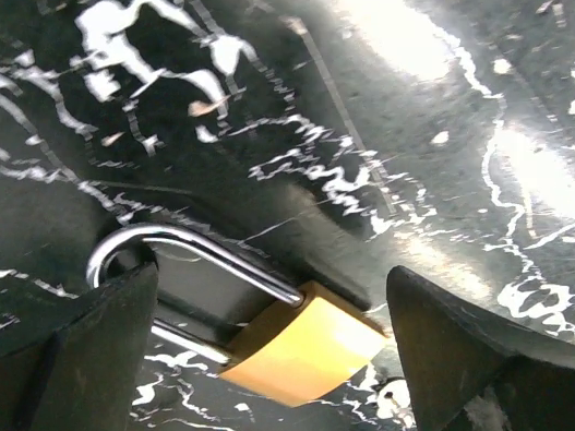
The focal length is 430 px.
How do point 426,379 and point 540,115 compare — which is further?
point 540,115

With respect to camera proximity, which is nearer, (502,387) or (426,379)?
(502,387)

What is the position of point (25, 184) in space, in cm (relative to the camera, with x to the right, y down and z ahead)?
(-7.7, -0.9, 12.3)

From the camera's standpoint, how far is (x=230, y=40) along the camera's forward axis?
4.37 inches

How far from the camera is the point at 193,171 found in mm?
131

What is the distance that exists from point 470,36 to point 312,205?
0.228ft

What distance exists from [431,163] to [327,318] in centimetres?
6.7

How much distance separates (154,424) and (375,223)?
0.147 meters

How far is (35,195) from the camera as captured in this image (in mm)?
125

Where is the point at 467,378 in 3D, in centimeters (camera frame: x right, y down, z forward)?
(3.7, 3.3, 8.7)

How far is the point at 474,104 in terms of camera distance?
13.5 cm

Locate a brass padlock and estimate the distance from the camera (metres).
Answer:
(302, 345), 0.162 metres

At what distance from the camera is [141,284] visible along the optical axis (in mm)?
128

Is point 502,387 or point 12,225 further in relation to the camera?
point 12,225

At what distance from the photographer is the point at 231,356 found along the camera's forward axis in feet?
0.562

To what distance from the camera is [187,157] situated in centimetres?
12.8

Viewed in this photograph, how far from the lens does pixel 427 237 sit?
0.542 feet

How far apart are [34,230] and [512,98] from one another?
0.518ft
